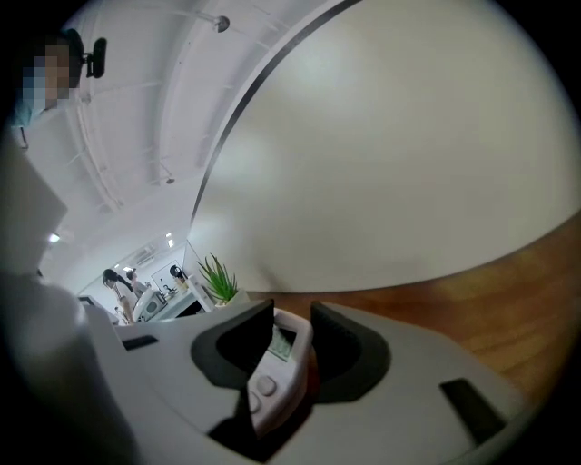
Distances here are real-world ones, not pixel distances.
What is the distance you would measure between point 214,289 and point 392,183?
29.1 cm

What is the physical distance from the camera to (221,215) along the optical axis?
243 mm

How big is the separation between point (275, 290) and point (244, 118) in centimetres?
27.4

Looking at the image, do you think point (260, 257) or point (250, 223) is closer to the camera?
point (250, 223)

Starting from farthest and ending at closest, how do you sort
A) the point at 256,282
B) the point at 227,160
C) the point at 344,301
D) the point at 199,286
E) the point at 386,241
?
the point at 199,286, the point at 256,282, the point at 227,160, the point at 344,301, the point at 386,241

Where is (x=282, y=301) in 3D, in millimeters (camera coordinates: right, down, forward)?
(-14, 119, 220)

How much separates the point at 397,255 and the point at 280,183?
0.446 ft

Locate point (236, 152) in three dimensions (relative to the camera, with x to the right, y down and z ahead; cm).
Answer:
(-6.9, -10.1, 15.5)

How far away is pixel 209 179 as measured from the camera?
0.22 metres

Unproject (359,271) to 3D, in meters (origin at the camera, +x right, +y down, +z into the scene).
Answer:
(0.075, 0.043, 0.137)

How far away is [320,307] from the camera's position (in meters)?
0.09

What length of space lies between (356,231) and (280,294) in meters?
0.18

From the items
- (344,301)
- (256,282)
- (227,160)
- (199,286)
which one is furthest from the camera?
(199,286)

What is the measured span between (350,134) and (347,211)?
6.3 cm

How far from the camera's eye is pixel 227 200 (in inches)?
8.23

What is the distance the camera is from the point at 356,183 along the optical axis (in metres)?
0.10

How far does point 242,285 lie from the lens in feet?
1.12

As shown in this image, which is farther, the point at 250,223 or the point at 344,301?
the point at 250,223

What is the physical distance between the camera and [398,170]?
0.08 m

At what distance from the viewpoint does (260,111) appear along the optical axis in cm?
11.3

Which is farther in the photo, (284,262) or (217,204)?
(217,204)

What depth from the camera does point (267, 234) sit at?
0.19 meters

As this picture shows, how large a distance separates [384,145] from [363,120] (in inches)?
0.95
